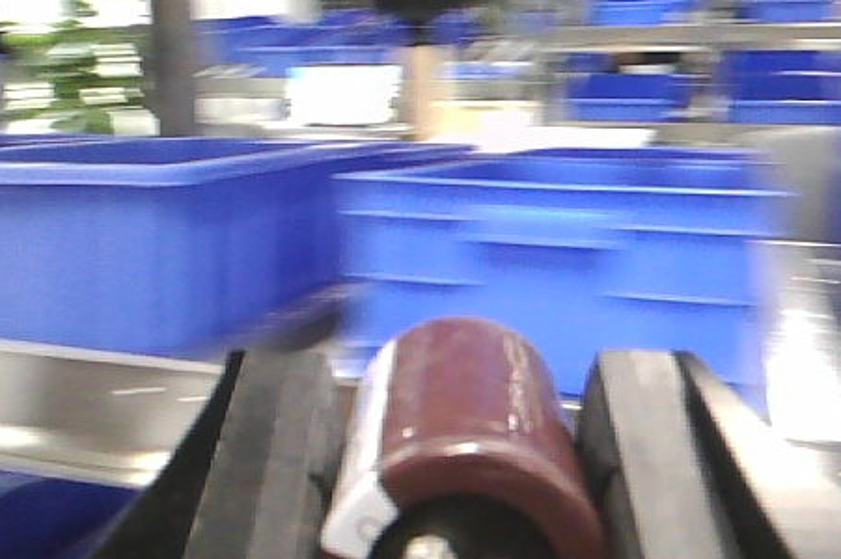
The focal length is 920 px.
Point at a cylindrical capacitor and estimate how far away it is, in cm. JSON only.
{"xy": [461, 531], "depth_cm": 9.6}
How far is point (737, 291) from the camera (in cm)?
62.1
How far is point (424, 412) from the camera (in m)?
0.103
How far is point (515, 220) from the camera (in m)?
0.652
